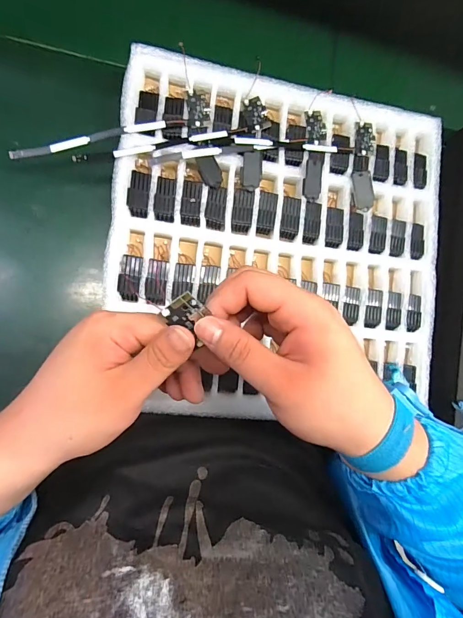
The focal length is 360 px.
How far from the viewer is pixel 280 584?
0.215 m

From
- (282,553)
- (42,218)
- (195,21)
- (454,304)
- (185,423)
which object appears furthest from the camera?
(195,21)

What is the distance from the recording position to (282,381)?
20.0 centimetres

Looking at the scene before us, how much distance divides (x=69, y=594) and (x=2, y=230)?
1.047ft

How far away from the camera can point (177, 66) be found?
346 millimetres

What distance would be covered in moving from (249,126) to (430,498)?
1.126 feet

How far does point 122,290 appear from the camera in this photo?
32.9 centimetres

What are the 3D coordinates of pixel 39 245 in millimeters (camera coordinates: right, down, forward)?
(-196, -65, 368)

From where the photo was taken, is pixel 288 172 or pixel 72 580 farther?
pixel 288 172

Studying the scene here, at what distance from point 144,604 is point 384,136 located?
1.520 feet

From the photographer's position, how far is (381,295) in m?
0.385

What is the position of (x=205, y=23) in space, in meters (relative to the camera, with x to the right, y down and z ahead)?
(-0.036, -0.394, 0.499)

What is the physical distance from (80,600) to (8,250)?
1.013 ft

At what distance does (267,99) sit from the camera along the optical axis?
0.369 metres

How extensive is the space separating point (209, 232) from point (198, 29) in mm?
345

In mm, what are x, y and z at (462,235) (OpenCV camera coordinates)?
(269, -85, 420)

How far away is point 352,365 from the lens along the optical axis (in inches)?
8.01

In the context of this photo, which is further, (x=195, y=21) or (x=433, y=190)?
(x=195, y=21)

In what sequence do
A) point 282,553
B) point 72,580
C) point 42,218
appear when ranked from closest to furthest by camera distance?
point 72,580
point 282,553
point 42,218

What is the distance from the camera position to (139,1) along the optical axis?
1.541 feet

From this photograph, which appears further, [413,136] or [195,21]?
[195,21]

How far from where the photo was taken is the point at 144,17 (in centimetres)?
47.9

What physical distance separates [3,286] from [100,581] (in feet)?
0.927
